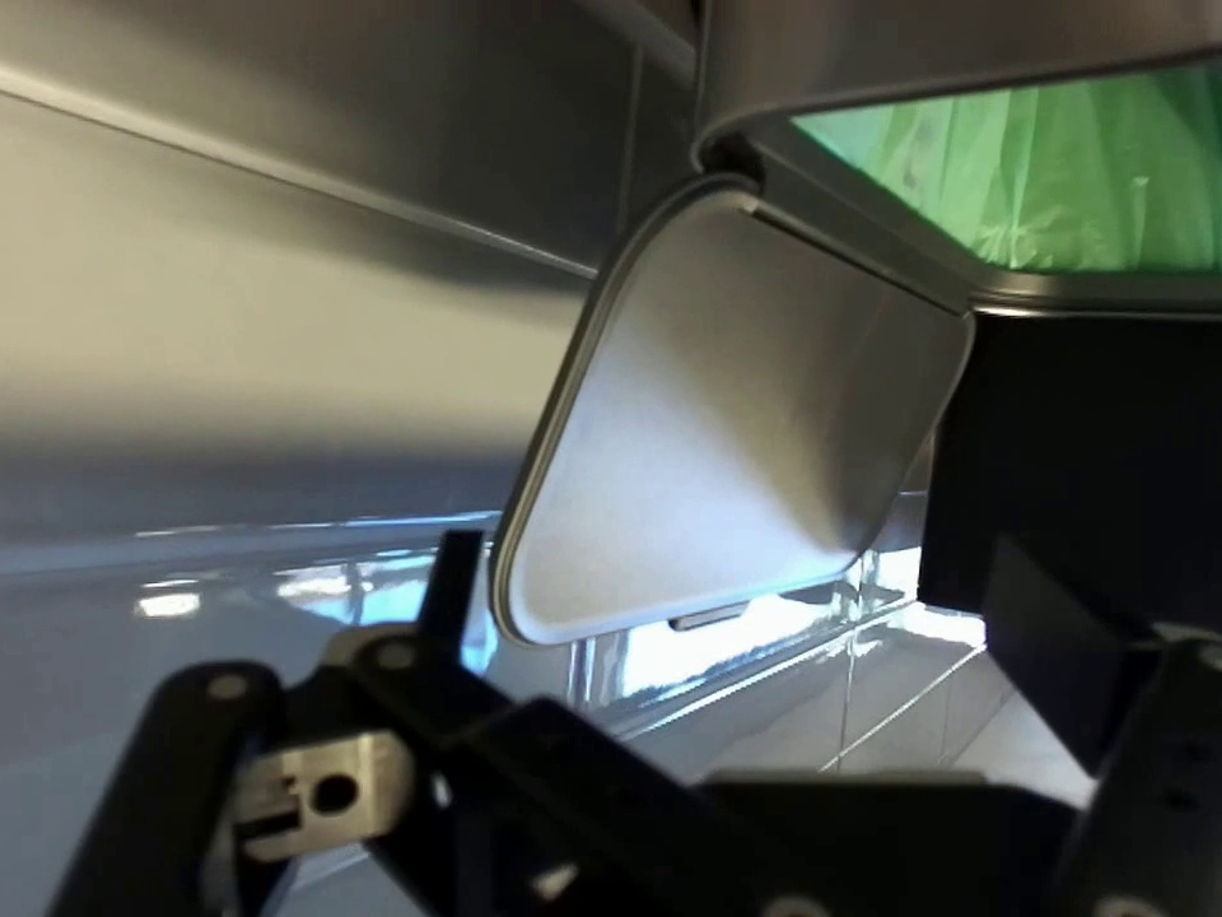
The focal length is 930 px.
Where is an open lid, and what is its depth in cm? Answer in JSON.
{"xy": [718, 434], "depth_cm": 24.2}
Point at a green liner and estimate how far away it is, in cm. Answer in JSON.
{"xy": [1111, 180], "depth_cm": 31.5}
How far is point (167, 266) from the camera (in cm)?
23.0
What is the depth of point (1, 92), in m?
0.194
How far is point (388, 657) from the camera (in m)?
0.114
